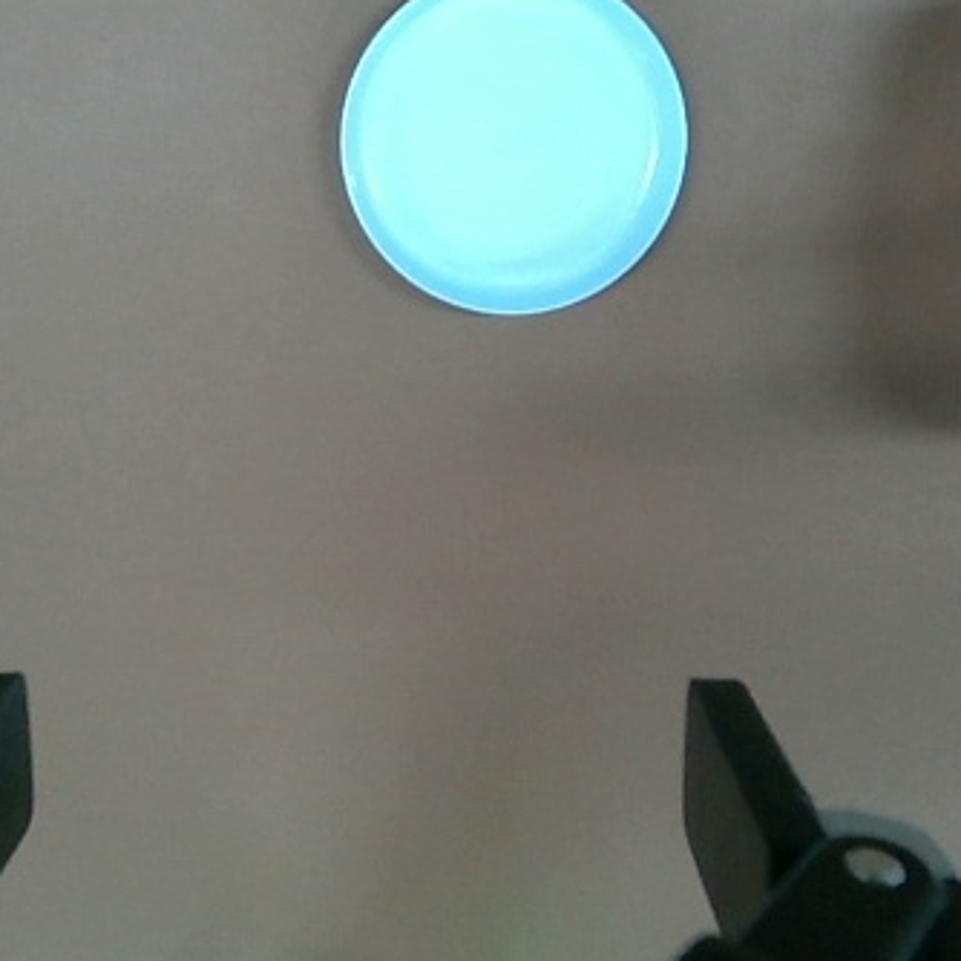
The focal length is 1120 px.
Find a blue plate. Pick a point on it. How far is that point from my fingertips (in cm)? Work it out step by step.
Where the fingertips would meet: at (356, 741), depth ≈ 16.4 cm
Blue plate: at (516, 113), depth ≈ 60.8 cm
Forward = object depth - fingertip depth = 60.8 - 16.4 = 44.4 cm
Right of the fingertips ≈ 5.9 cm
Down from the fingertips ≈ -17.5 cm
Straight-line distance = √(forward² + right² + down²) = √(44.4² + 5.9² + (-17.5)²) = 48.1 cm
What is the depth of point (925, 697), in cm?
67.7
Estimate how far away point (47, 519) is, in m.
0.64
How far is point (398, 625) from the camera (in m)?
0.66
